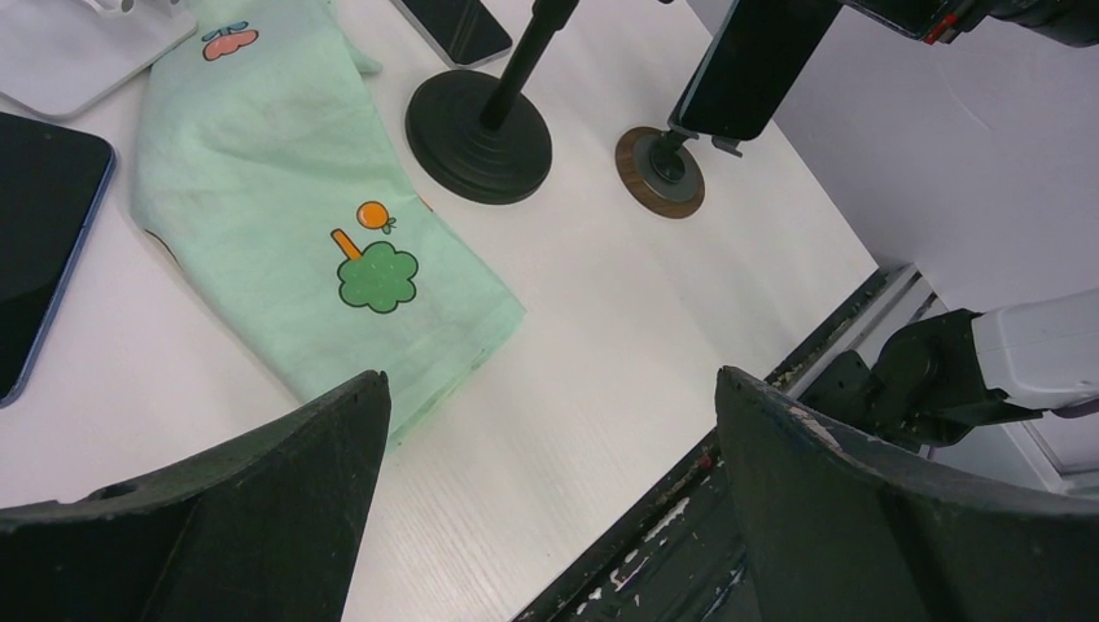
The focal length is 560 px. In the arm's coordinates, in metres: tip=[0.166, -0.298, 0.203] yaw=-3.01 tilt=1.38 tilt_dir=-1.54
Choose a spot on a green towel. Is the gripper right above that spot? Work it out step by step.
Green towel: at (318, 255)
Going straight down, the gripper lands at: (393, 494)
Error right in the image: about -0.063 m
Error up in the image: about 0.127 m
Image right, in the arm's axes = (cos(yaw), sin(yaw)) = (cos(-3.01), sin(-3.01)) = (-0.991, -0.131)
Image up, in the arm's axes = (-sin(yaw), cos(yaw)) = (0.131, -0.991)
Move = error right * image right + error up * image up = -0.063 * (-0.991, -0.131) + 0.127 * (0.131, -0.991) = (0.079, -0.118) m
Goal = tip + move = (0.166, -0.298) + (0.079, -0.118) = (0.245, -0.416) m
Distance to move = sqrt(0.079^2 + (-0.118)^2) = 0.142 m
Lined up (within 0.02 m)? 0.142 >= 0.02, so no
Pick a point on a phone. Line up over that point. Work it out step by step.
Phone: at (55, 158)
Going straight down, the gripper lands at: (393, 494)
Error right in the image: about -0.193 m
Error up in the image: about 0.150 m
Image right, in the arm's axes = (cos(yaw), sin(yaw)) = (cos(-3.01), sin(-3.01)) = (-0.991, -0.131)
Image up, in the arm's axes = (-sin(yaw), cos(yaw)) = (0.131, -0.991)
Move = error right * image right + error up * image up = -0.193 * (-0.991, -0.131) + 0.150 * (0.131, -0.991) = (0.211, -0.123) m
Goal = tip + move = (0.166, -0.298) + (0.211, -0.123) = (0.377, -0.421) m
Distance to move = sqrt(0.211^2 + (-0.123)^2) = 0.244 m
Lined up before the move (within 0.02 m)? 0.244 >= 0.02, so no
